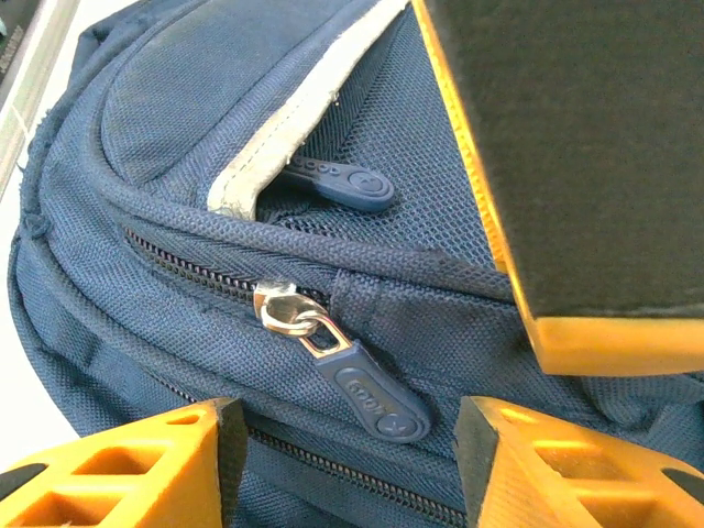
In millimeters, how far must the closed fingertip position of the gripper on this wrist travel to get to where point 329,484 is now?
23

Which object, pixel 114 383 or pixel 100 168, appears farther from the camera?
pixel 114 383

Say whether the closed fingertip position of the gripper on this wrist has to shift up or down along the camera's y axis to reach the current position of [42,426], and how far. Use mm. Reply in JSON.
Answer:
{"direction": "down", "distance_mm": 35}

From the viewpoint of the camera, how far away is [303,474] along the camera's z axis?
0.10 meters

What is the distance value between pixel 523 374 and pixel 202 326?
6.6 centimetres

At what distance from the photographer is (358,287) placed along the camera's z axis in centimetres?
8.0

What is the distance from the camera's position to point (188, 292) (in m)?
0.09

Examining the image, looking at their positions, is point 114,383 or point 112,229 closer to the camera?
point 112,229

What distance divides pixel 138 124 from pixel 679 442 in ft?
0.46

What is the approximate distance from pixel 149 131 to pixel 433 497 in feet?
0.34

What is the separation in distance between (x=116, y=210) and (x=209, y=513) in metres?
0.06

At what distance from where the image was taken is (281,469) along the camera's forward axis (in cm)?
10.4

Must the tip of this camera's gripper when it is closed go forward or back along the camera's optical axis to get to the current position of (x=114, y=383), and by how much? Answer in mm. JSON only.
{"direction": "forward", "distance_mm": 27}

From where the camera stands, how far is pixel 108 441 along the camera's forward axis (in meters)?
0.07

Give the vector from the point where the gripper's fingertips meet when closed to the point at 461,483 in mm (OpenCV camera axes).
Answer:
(24, 15, 0)

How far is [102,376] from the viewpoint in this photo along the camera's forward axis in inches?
4.78

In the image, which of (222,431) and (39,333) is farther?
(39,333)

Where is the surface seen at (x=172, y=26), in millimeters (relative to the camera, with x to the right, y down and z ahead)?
(-47, -62, 114)

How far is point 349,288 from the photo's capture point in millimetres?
80

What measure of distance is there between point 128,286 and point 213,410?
31 millimetres

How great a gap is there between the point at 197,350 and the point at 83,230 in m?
0.04

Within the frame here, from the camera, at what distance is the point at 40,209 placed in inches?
3.74

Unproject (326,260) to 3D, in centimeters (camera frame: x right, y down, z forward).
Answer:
(-0.4, 0.0, 7.9)

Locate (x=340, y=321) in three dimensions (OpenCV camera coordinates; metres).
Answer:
(-0.002, 0.012, 0.083)

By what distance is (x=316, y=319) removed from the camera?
0.269 feet
